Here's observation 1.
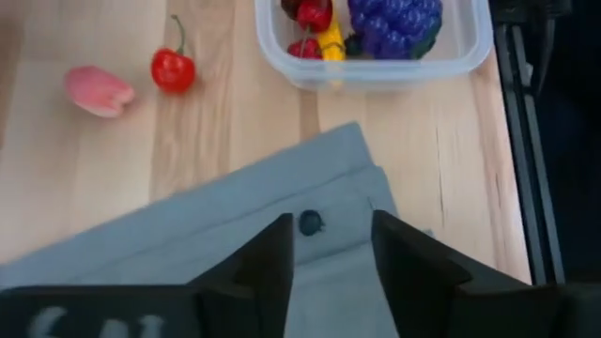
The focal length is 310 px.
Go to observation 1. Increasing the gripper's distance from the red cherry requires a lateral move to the right.
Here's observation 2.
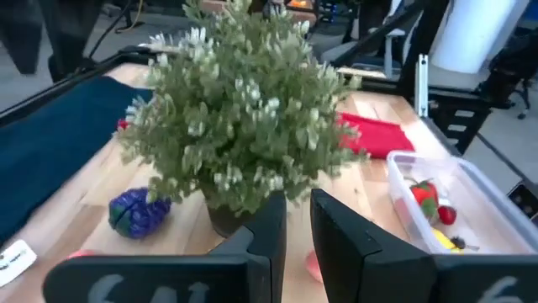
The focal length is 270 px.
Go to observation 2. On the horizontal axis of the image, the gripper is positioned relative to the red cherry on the left.
